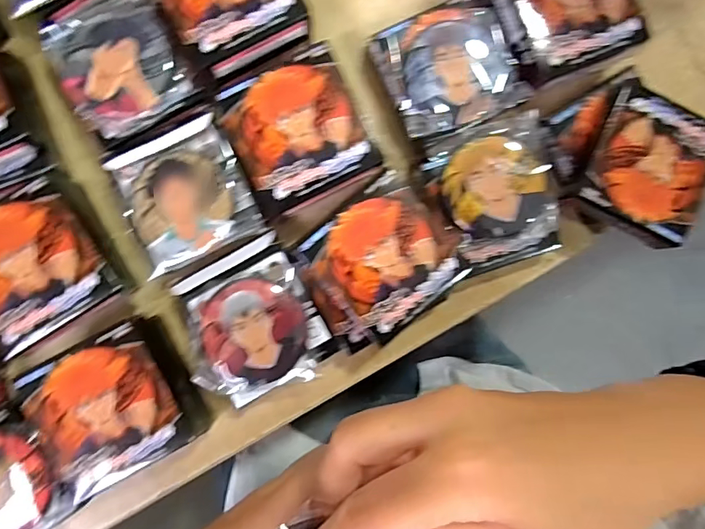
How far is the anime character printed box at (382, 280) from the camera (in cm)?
24.4
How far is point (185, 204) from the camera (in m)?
0.244
